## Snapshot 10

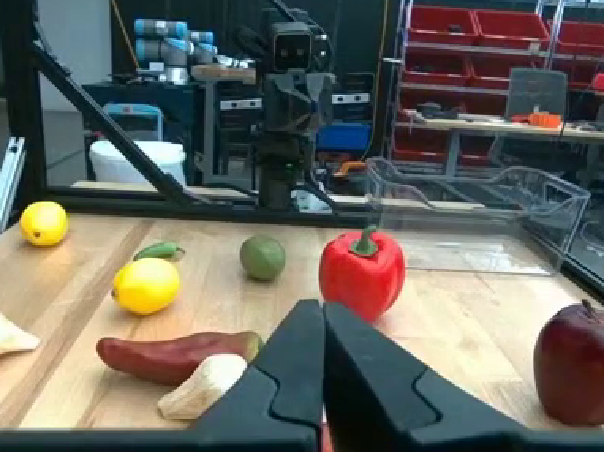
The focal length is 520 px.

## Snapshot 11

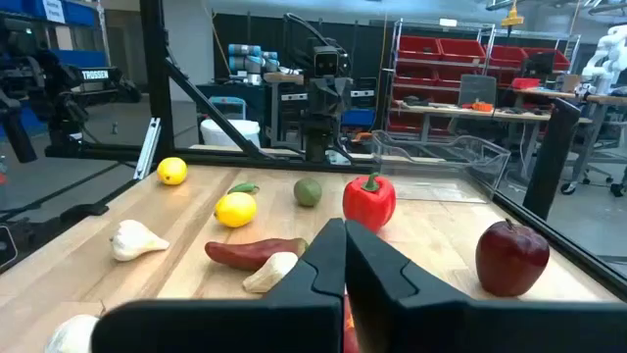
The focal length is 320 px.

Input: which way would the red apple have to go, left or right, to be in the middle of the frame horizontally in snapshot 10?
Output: left
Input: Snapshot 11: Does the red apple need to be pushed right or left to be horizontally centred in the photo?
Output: left
